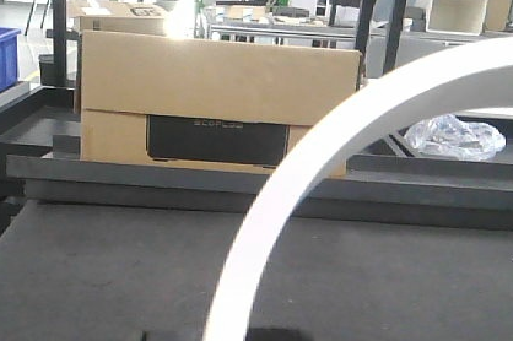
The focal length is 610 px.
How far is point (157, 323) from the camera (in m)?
0.71
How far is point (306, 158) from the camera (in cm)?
11.8
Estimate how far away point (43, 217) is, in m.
1.01
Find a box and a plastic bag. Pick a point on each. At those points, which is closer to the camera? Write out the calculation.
Box: pixel (181, 103), depth ≈ 102.8 cm
Plastic bag: pixel (448, 136), depth ≈ 181.5 cm
Comparison: 102.8 < 181.5
Answer: box
